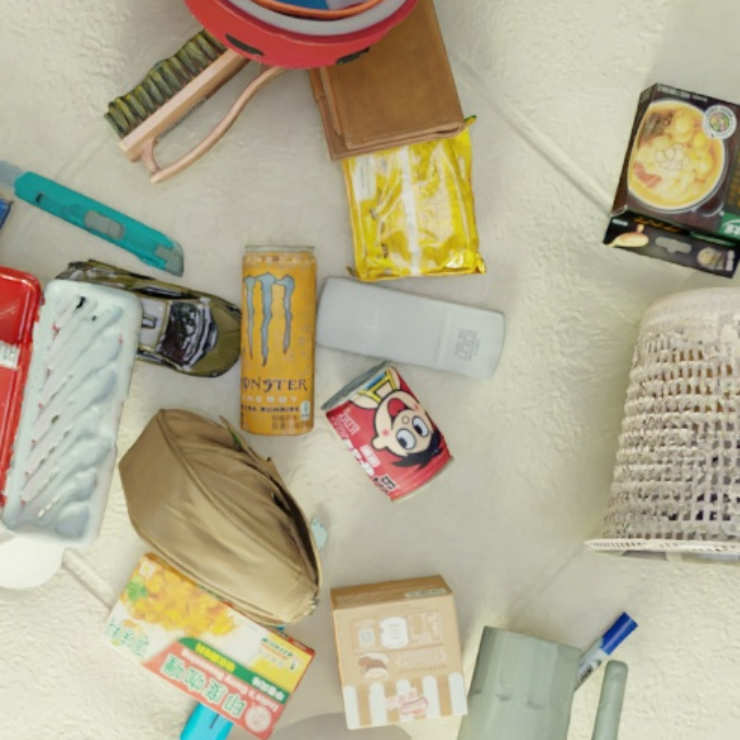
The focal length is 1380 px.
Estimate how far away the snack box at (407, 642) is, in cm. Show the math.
Edge pixels: (388, 581), (407, 723)
Physical size ≈ 11.1 cm
Size in pixels = √((407 − 388)² + (723 − 581)²) = 143 px
Distance = focal length × physical size ÷ size in pixels = 1380 × 11.1 ÷ 143 = 107.1 cm
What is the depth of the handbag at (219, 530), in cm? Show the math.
Edge pixels: (129, 447), (320, 593)
Physical size ≈ 17.5 cm
Size in pixels = √((320 − 129)² + (593 − 447)²) = 240 px
Distance = focal length × physical size ÷ size in pixels = 1380 × 17.5 ÷ 240 = 100.6 cm
